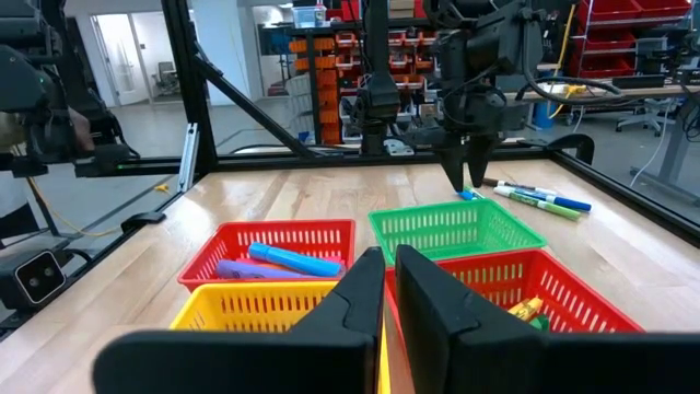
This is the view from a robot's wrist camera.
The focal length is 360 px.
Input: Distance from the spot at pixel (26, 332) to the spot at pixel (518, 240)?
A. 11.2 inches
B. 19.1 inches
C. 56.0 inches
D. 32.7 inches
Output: B.
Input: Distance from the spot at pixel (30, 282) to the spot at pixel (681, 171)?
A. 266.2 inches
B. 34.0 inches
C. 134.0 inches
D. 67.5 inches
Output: C.
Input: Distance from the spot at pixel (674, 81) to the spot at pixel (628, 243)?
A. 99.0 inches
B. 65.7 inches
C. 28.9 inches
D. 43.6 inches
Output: A.
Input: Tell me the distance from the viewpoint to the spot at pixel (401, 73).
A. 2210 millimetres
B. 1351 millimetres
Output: A.
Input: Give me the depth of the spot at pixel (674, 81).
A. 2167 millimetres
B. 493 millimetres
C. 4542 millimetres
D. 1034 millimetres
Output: A.
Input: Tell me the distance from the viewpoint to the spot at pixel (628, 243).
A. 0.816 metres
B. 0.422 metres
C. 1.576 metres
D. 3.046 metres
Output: B.
